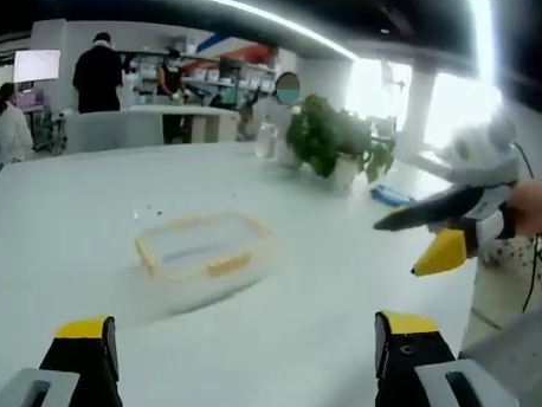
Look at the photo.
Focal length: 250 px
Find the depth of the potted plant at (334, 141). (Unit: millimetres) 735 millimetres
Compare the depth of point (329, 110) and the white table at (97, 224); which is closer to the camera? the white table at (97, 224)
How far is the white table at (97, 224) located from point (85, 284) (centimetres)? 17.3 centimetres
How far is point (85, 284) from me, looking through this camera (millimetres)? 268 millimetres
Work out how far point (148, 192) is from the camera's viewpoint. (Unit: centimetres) 57.3 centimetres
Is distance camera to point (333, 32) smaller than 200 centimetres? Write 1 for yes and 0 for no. 0
